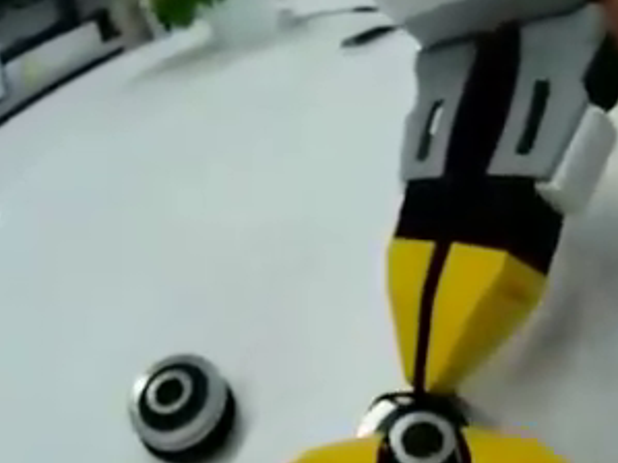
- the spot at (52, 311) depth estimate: 243 millimeters
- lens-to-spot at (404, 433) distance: 122 millimeters
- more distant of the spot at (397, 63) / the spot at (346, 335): the spot at (397, 63)
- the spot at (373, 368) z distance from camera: 166 millimeters
